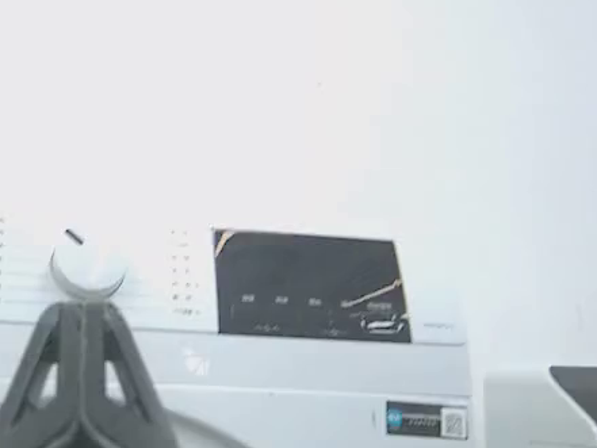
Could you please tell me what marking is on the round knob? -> The white knob has a short dark line near its upper edge.
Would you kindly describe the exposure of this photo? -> The photo is very bright and overexposed, with much of the white area washed out.
I'd like to know the distance between the spot at pixel (302,278) and the round knob @ (88,272). Roughly is fine. Tell me briefly. -> Looks like 176 mm.
Using depth, how far is the spot at pixel (160,316) from the spot at pixel (173,334)? Roughly is fine. Tell me briefly. -> 18 mm or so.
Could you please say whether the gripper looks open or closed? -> It looks closed.
distance camera the round knob @ (88,272)
Roughly is fine. Tell me briefly. -> Close to 461 mm.
